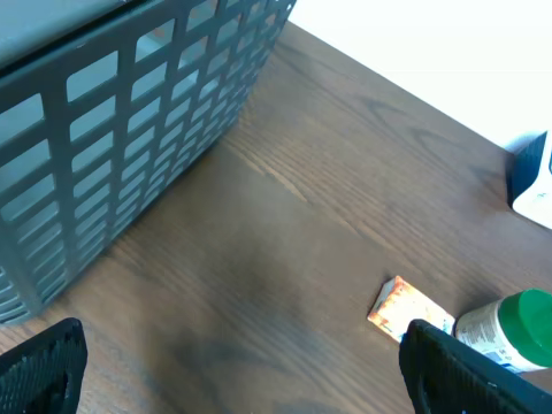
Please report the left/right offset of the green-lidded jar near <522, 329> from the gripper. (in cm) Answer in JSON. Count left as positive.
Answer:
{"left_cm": -24.8}
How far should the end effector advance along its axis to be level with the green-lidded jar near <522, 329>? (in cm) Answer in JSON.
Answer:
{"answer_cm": 17.5}
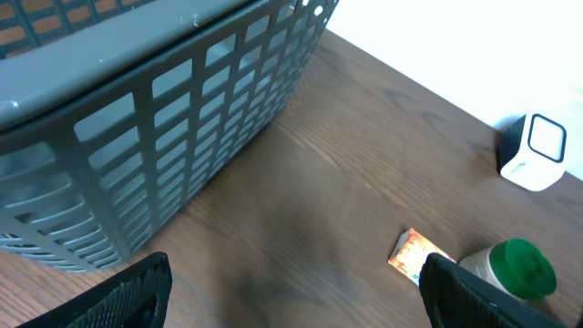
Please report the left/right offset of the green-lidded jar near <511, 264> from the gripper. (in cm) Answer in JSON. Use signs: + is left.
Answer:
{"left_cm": -24.4}
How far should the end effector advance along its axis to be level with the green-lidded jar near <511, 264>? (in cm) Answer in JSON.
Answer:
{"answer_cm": 17.6}
